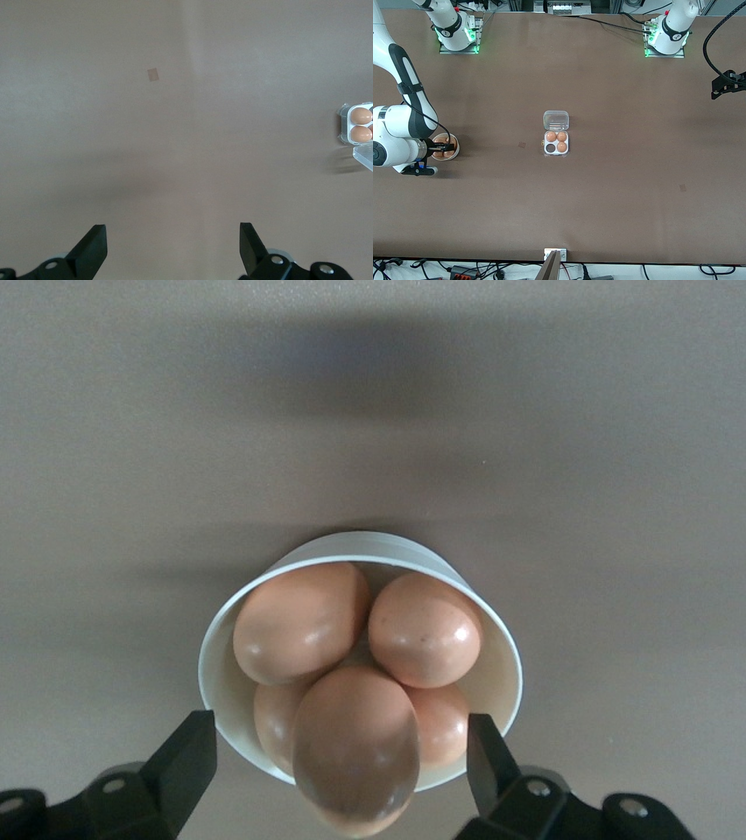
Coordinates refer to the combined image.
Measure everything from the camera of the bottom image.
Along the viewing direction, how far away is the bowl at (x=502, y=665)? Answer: 16.8 centimeters
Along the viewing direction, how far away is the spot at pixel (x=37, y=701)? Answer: 23.7 centimeters
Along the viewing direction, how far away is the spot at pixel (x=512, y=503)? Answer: 17.9 centimeters
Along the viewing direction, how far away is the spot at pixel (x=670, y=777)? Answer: 25.4 centimeters
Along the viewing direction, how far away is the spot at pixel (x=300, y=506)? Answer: 18.1 centimeters
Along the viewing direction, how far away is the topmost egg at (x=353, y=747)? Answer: 13.9 centimeters
